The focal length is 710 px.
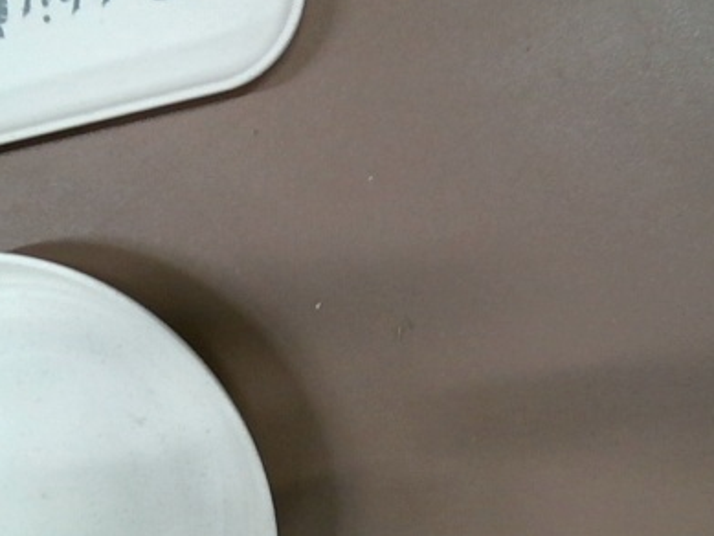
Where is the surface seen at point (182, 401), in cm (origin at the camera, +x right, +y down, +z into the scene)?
(-6.3, 4.8, 25.5)

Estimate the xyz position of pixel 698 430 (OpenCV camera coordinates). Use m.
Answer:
(0.114, 0.054, 0.233)

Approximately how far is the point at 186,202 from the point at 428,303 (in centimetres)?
9.1

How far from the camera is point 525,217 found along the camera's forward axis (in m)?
0.23

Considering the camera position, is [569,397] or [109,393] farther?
[109,393]

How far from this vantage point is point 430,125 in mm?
234

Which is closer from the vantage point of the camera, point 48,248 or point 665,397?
point 665,397

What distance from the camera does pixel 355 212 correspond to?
0.793ft

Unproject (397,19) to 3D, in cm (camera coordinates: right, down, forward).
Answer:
(1.3, -7.9, 23.1)

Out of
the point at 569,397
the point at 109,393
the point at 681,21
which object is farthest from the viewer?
the point at 109,393

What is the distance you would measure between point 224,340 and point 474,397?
0.09 meters

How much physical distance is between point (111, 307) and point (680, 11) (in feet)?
0.68

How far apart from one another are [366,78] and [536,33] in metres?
0.06

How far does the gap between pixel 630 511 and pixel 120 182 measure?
0.21 m

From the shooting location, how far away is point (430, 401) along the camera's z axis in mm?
247

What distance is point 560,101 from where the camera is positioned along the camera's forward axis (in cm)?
22.6

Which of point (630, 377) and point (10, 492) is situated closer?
point (630, 377)

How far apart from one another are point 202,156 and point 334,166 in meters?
0.05

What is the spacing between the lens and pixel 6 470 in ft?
0.90

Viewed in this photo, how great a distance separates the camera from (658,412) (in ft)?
0.77

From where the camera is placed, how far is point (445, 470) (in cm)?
24.9

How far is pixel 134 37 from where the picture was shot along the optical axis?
0.24 metres

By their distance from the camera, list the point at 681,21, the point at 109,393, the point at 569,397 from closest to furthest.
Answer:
the point at 681,21 < the point at 569,397 < the point at 109,393
